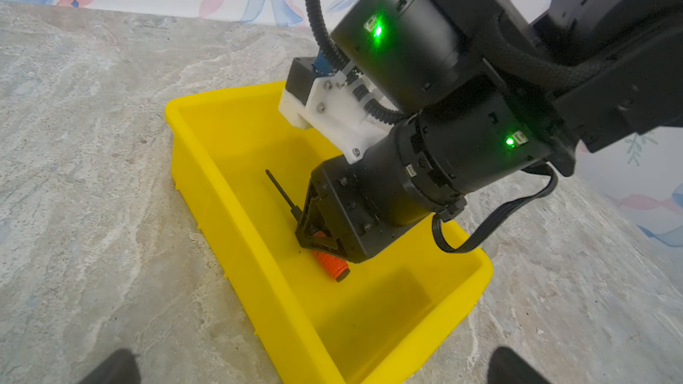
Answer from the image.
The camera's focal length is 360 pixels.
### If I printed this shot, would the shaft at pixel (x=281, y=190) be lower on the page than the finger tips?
No.

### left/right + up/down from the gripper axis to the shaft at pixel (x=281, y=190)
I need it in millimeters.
Move the gripper 28 millimeters to the left and 97 millimeters down.

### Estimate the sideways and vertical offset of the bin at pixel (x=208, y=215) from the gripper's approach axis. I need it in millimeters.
The in-plane displacement from the gripper axis to the bin at pixel (x=208, y=215) amounts to 78 millimeters to the left and 73 millimeters down.

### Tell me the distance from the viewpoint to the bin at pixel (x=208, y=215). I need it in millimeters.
About 278 millimeters.

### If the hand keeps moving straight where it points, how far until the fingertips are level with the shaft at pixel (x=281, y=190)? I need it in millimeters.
242 millimeters along the approach axis.

